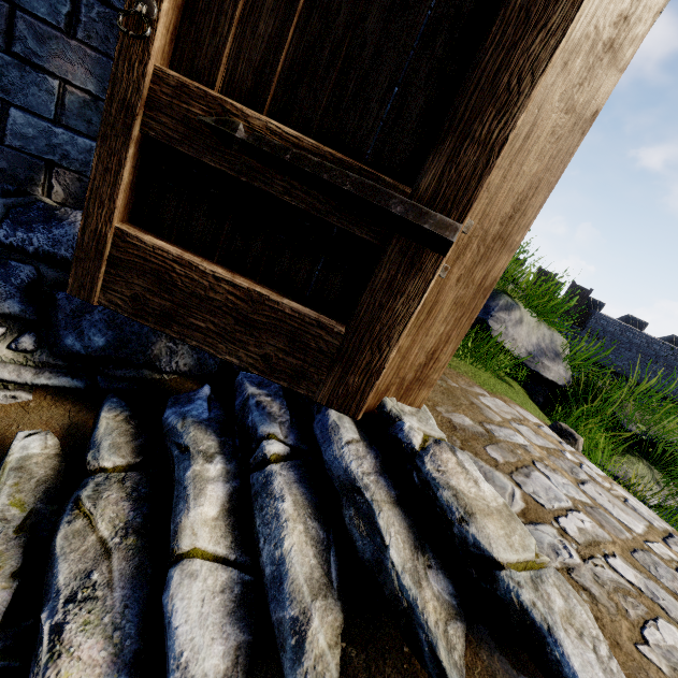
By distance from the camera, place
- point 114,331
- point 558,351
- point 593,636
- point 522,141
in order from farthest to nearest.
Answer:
1. point 558,351
2. point 114,331
3. point 522,141
4. point 593,636

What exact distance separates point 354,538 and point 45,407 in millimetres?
1550

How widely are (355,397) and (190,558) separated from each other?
837mm

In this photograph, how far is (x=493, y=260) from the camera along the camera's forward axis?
5.44ft

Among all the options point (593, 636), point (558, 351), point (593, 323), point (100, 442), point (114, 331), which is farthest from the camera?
point (593, 323)

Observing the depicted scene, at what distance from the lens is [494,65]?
3.59 feet

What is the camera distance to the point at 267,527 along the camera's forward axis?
4.21ft

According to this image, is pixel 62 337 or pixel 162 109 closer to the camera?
pixel 162 109

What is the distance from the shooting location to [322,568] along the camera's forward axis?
3.94ft

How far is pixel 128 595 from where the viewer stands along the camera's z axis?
3.72ft

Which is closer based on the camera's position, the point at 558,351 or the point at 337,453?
the point at 337,453

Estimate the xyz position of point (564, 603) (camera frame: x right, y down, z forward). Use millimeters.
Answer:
(778, 910, 1188)

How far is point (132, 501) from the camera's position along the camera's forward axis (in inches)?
54.4

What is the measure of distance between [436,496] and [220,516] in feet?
2.83

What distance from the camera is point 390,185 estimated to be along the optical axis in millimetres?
1227

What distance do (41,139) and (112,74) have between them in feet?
2.70

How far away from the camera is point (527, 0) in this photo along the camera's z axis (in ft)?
3.42

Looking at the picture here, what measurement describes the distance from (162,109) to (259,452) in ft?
4.57

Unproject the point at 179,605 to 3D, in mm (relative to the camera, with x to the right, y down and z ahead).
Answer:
(-484, 813, 1048)

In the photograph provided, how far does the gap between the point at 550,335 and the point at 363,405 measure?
16.3 ft

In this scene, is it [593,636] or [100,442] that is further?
[100,442]

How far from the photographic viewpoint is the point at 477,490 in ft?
4.99

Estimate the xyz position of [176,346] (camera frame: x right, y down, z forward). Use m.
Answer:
(-0.88, 0.04, 1.86)
